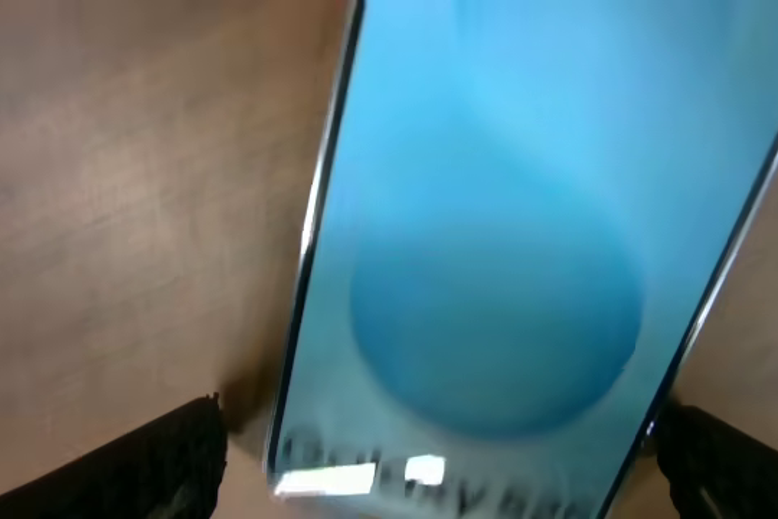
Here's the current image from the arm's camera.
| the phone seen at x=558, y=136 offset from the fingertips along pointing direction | 6 millimetres |
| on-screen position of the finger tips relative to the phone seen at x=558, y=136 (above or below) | below |
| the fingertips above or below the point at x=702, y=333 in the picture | below |
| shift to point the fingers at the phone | right 18 millimetres, then up 57 millimetres |
